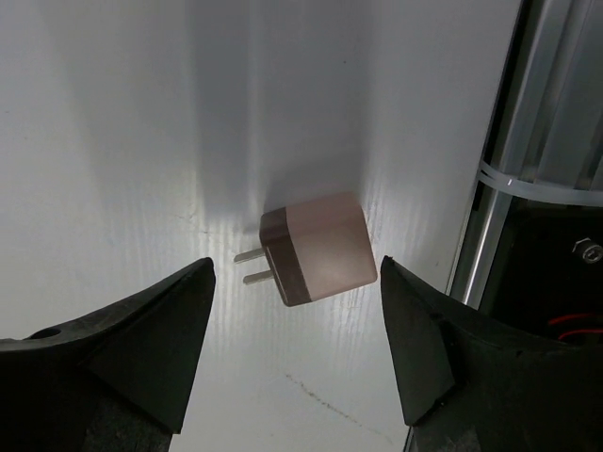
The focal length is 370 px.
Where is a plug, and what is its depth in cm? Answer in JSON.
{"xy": [324, 248], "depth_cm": 15.7}
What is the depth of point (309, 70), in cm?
15.3
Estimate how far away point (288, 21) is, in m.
0.145
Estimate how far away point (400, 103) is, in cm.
16.0
